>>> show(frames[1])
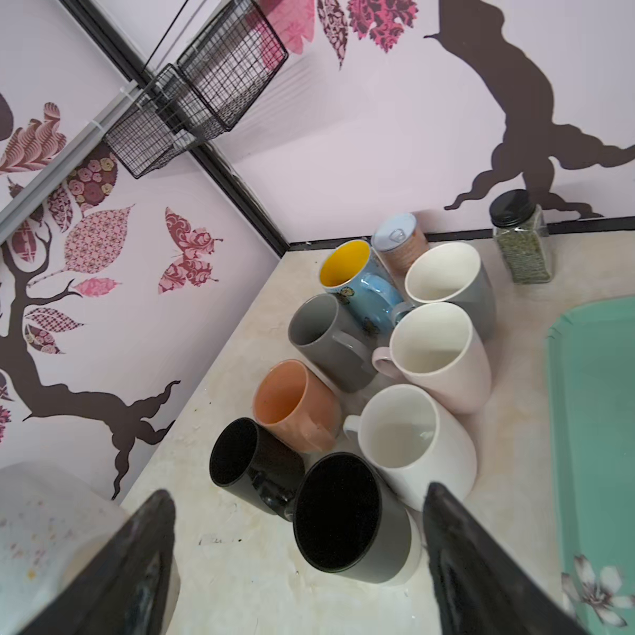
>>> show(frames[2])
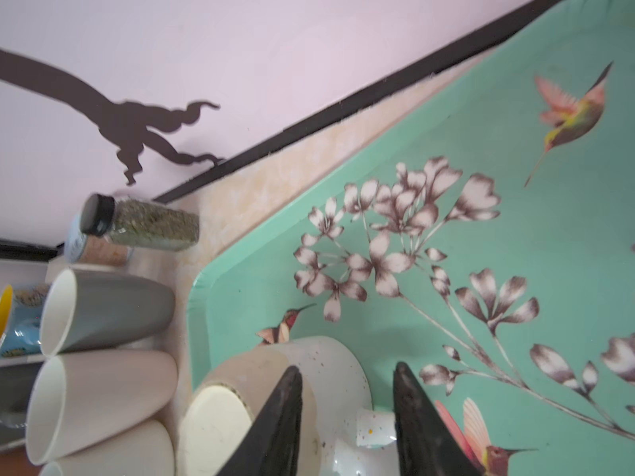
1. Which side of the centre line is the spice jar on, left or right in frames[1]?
right
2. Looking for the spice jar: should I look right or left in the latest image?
left
